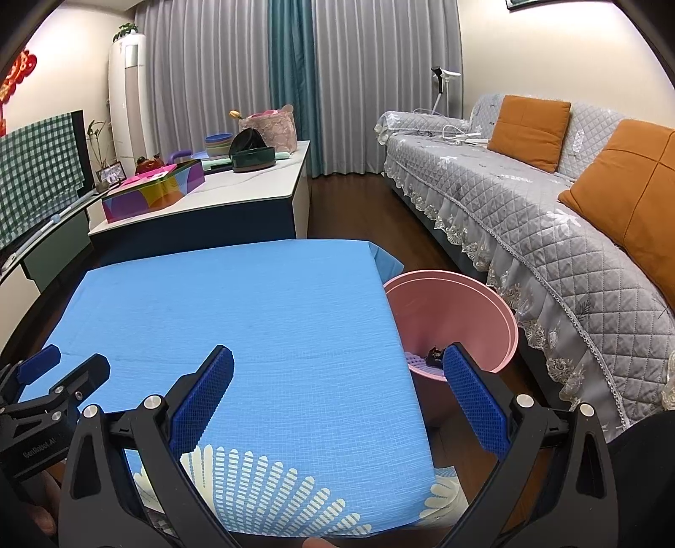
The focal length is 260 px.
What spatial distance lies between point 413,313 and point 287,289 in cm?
26.0

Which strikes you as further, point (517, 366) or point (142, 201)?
point (517, 366)

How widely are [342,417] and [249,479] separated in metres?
0.109

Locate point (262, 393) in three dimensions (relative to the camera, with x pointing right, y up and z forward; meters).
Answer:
(-0.079, -0.123, 0.247)

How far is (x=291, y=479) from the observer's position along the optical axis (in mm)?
171

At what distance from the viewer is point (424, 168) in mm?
1018

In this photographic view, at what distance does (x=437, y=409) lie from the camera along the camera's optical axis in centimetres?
33.9

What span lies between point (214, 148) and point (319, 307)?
868 millimetres

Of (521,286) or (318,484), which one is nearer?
(318,484)

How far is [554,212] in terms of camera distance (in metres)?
0.390

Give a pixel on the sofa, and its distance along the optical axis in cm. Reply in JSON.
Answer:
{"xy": [527, 219], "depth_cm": 45.9}

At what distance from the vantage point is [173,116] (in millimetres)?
1669

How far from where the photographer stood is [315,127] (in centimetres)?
193.2

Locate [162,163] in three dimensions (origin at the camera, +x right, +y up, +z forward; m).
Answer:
(-0.503, 0.327, 0.570)

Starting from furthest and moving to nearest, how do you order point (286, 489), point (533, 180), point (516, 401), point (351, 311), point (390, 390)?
point (533, 180)
point (351, 311)
point (390, 390)
point (286, 489)
point (516, 401)

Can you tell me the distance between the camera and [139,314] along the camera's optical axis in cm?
34.5

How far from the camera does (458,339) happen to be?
0.494 m

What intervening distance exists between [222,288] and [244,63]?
2.216m
